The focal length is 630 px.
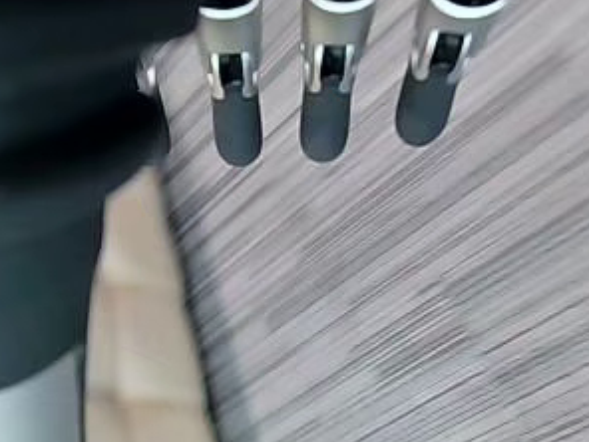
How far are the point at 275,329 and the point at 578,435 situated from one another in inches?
15.58

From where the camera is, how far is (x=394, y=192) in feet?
2.801

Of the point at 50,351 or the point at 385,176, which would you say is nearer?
the point at 50,351

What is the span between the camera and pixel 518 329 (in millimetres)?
703

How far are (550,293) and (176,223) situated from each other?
2.069 ft

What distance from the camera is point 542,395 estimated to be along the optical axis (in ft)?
2.189

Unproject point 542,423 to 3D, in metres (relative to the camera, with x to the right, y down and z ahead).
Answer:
(0.246, 0.204, 0.658)

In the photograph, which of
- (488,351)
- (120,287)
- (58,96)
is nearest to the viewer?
(58,96)

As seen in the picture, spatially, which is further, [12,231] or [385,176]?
[385,176]

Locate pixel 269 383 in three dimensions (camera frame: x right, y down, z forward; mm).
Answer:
(-34, 226, 866)

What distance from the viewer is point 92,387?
714 millimetres

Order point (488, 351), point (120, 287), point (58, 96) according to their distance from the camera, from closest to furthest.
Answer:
1. point (58, 96)
2. point (488, 351)
3. point (120, 287)

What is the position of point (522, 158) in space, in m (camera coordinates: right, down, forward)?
(0.254, -0.069, 0.768)

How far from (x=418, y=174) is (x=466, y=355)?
0.242 meters

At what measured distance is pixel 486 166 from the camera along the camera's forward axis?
0.792m

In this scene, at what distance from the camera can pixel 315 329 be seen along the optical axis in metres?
0.853

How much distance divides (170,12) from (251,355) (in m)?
0.869

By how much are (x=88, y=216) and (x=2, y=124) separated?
1.5 centimetres

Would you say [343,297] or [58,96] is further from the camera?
[343,297]

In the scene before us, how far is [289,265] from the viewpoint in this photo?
0.918m

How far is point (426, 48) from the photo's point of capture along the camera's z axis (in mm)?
155

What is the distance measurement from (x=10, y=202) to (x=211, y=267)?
0.974 metres

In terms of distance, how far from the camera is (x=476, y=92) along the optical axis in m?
0.834
